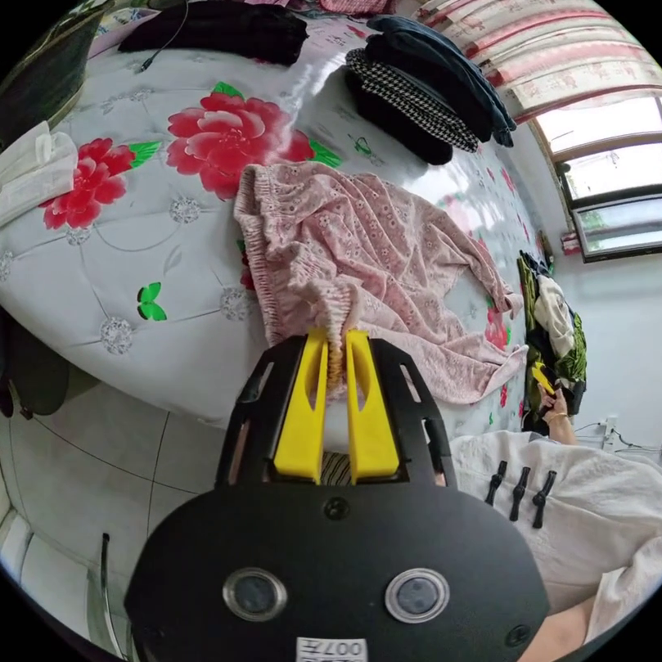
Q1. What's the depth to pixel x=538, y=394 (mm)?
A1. Approximately 826mm.

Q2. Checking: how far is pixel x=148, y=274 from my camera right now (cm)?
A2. I'd say 19.5cm.

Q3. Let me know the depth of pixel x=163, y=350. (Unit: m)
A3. Its depth is about 0.201m.

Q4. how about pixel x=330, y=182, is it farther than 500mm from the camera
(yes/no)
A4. no

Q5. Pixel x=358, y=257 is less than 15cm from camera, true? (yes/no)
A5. no

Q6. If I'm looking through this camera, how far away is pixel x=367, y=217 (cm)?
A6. About 31.4cm.

